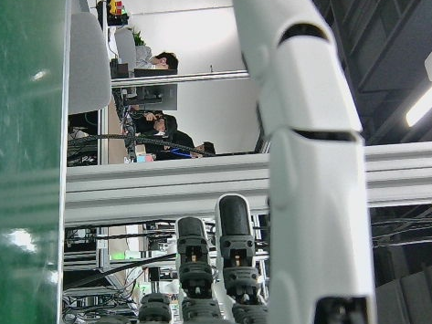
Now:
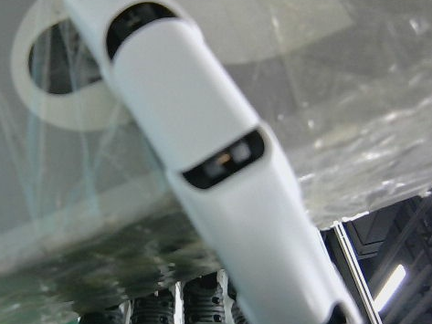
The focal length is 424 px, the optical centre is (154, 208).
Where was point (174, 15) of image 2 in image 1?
moved
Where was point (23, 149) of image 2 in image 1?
out of view
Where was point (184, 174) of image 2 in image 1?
moved
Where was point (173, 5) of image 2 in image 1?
moved
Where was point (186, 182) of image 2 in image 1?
moved
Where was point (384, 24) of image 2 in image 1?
out of view
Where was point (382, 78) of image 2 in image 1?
out of view
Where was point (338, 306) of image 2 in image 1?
on the gripper
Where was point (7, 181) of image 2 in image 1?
out of view
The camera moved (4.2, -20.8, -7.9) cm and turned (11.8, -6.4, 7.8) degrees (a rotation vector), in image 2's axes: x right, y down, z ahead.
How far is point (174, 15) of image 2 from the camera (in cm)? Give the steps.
Same point in image 1: it moved, so can't triangulate
Estimated depth ≈ 8.3 cm
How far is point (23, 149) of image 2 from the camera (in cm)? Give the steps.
Same point in image 1: out of view, so can't triangulate
Estimated depth ≈ 10.4 cm
